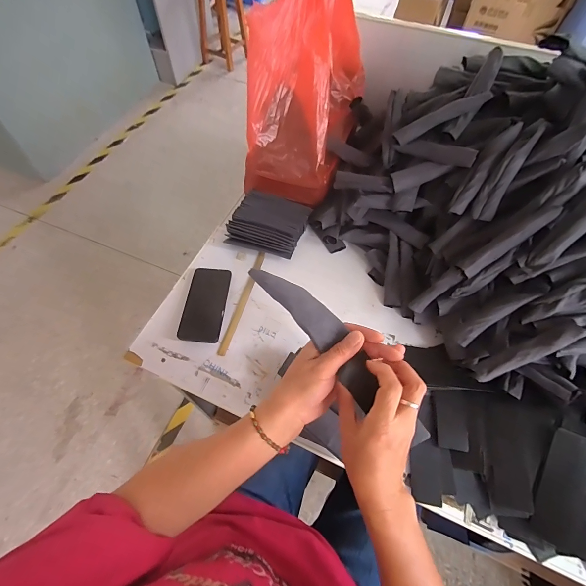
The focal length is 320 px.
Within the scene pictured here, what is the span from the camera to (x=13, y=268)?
1.62m

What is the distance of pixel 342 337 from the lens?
1.168 feet

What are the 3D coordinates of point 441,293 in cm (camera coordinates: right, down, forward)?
(25.9, 0.2, 56.5)

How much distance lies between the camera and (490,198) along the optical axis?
529 millimetres

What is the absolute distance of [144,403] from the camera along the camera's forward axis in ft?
4.24

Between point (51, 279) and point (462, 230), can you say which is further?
point (51, 279)

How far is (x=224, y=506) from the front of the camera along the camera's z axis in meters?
0.44

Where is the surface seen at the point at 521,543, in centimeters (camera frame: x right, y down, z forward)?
(33.4, 36.8, 45.6)

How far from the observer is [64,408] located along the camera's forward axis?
1225 millimetres

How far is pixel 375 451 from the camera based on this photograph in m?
0.30

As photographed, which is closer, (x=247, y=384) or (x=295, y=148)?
(x=247, y=384)

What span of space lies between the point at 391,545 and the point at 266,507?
25.7 centimetres

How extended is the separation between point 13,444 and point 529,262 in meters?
1.71

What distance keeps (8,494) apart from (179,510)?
1268 millimetres

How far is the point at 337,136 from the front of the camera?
2.395 feet

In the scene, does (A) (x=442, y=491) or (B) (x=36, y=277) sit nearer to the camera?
(A) (x=442, y=491)

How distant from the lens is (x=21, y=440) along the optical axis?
1.17 m

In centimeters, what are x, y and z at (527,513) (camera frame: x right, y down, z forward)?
(33.6, 31.9, 44.9)

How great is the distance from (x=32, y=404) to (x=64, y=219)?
3.392 feet

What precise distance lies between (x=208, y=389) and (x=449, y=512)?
1.397 feet

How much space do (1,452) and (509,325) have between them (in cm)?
167.8

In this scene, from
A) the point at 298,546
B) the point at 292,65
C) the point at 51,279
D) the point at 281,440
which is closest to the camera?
the point at 281,440

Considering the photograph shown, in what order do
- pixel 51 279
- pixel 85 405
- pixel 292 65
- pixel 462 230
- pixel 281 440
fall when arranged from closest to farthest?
pixel 281 440, pixel 462 230, pixel 292 65, pixel 85 405, pixel 51 279
